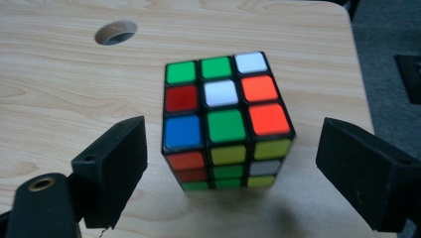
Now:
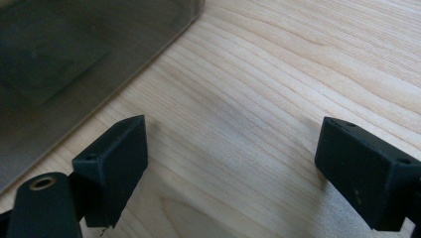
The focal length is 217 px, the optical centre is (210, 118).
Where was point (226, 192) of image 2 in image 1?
out of view
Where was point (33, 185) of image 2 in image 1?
on the gripper
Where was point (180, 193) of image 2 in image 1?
out of view
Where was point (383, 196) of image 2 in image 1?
on the gripper
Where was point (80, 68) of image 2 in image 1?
out of view
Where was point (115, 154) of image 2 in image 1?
on the gripper
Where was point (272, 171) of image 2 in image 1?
out of view
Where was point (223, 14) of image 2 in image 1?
out of view
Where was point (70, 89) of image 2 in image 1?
out of view
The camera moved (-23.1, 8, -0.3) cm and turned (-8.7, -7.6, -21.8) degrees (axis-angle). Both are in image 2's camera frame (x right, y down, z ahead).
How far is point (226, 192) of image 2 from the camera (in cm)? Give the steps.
Match in image 1: out of view, so can't triangulate
Estimated depth ≈ 9.4 cm
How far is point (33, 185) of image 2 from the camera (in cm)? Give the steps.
Match in image 1: it moves with the camera, so can't triangulate
Estimated depth ≈ 5.7 cm
